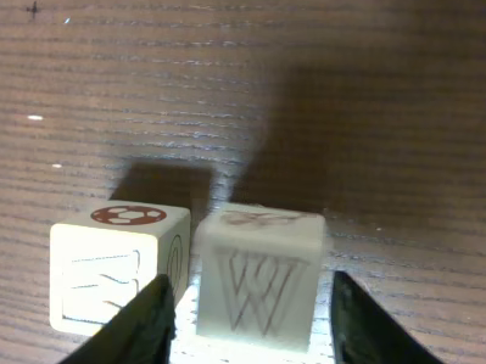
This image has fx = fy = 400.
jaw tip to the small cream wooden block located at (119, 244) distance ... 0.035 metres.
